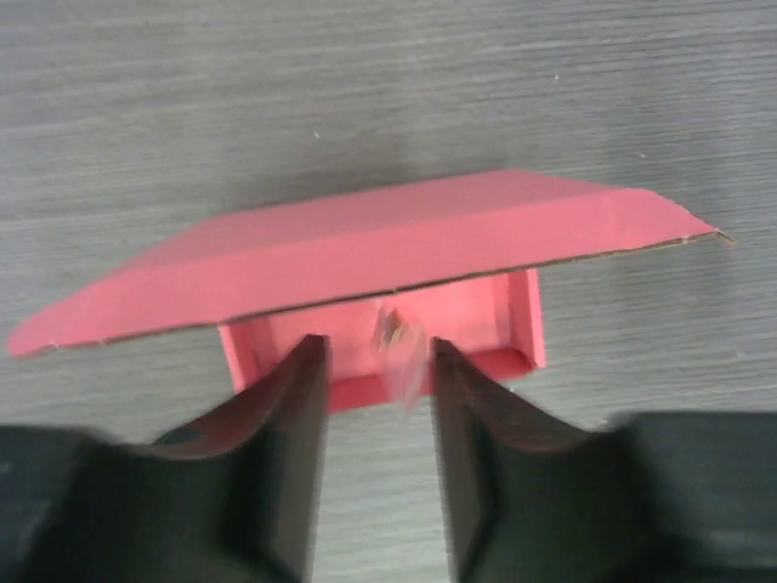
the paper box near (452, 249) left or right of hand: right
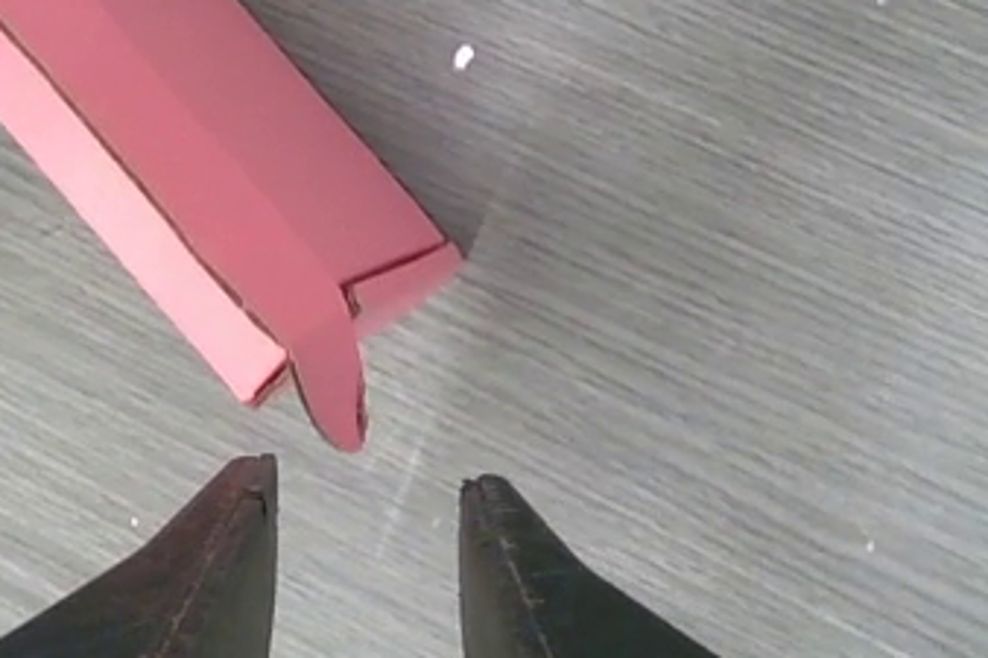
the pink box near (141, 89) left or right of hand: left
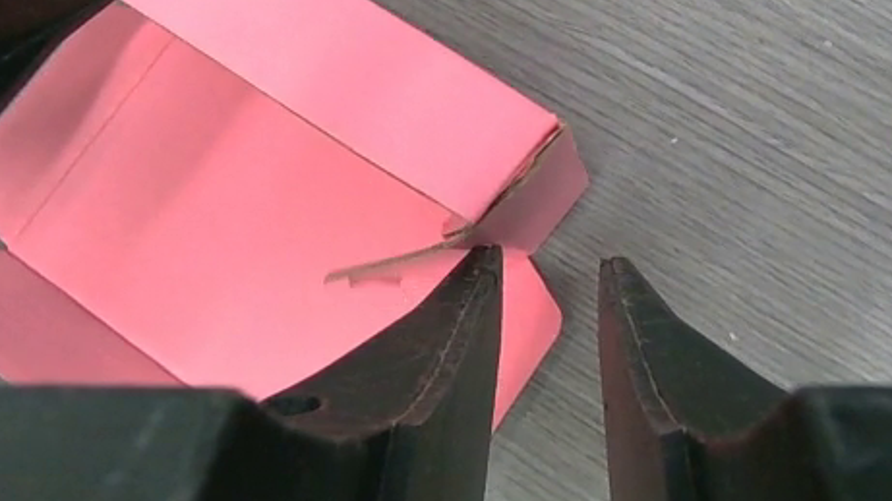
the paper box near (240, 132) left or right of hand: left
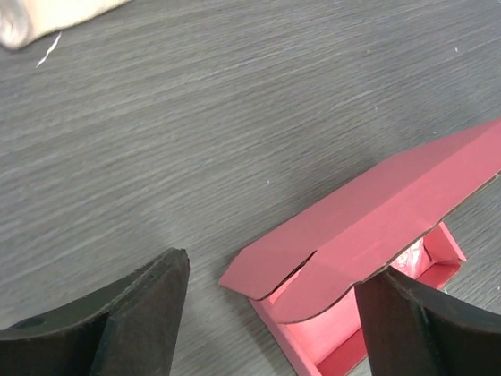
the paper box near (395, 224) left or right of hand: right
